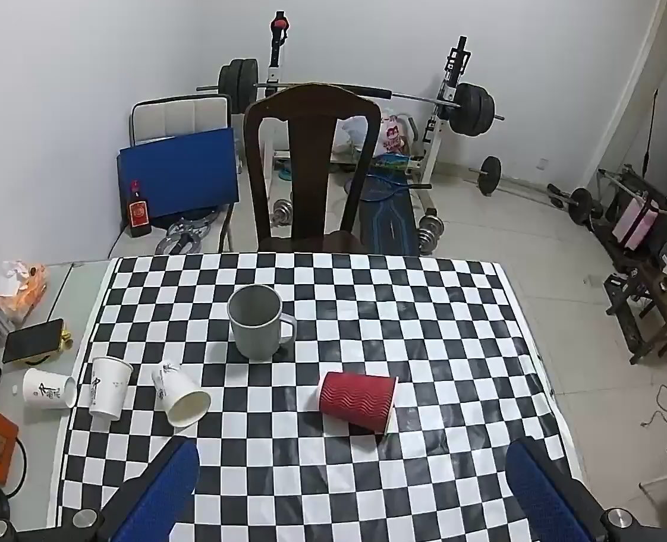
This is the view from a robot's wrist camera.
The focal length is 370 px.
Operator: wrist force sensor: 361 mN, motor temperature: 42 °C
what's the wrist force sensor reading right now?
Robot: the wrist force sensor reads 361 mN.
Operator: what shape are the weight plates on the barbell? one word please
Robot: round
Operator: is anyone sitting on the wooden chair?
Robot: no, it's empty
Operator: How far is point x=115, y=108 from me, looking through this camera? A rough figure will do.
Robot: ~104cm.
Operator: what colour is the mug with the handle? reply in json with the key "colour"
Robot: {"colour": "grey"}
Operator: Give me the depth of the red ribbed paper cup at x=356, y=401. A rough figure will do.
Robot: ~48cm.
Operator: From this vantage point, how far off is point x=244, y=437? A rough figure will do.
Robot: ~49cm.
